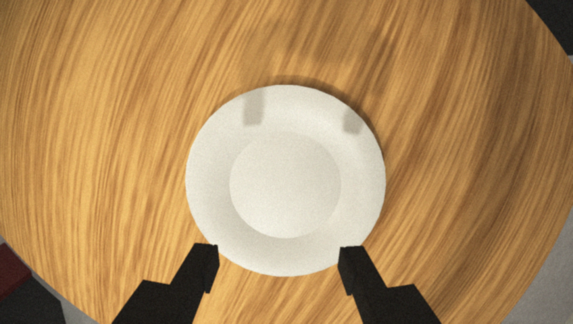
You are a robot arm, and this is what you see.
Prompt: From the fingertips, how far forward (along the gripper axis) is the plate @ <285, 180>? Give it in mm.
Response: Approx. 104 mm.

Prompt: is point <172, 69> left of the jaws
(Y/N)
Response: Y

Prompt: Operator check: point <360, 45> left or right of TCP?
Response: The answer is right.

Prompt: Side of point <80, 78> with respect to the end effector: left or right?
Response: For point <80, 78>, it's left.

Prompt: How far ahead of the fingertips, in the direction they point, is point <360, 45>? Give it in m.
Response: Point <360, 45> is 0.105 m ahead.

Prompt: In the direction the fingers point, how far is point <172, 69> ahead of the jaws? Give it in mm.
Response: Approximately 111 mm.

